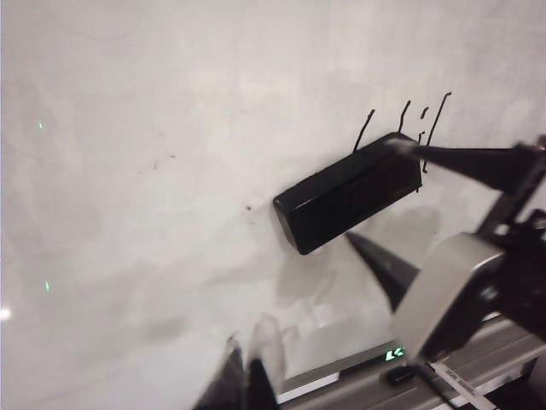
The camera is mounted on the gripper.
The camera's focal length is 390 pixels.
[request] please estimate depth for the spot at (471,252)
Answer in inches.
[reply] 7.3 inches
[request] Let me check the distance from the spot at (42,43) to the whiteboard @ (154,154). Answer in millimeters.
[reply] 85 millimeters
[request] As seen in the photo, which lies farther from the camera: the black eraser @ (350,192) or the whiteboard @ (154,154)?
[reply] the black eraser
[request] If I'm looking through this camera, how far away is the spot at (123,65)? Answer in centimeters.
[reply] 22.9 centimeters
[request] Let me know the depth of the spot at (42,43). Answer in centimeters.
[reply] 20.8 centimeters
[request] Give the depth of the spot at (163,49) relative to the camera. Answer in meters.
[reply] 0.235 meters
